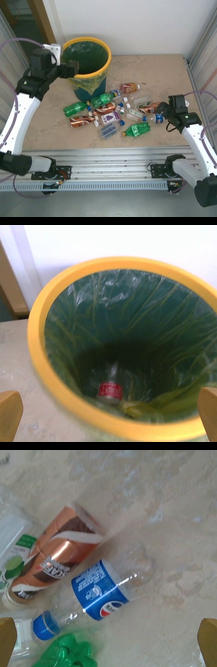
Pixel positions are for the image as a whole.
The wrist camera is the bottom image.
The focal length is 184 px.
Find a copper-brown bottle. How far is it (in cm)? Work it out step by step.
Pixel: (57, 559)
Endpoints: (35, 544), (68, 573)
Span in pixels = √((68 − 35)² + (573 − 544)²) = 44 px
Physical span ≈ 4.9 cm
Depth = focal length × physical span / span in pixels = 184 × 4.9 / 44 = 20.5 cm
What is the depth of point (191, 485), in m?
0.223
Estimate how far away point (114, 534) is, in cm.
24.4
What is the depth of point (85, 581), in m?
0.190
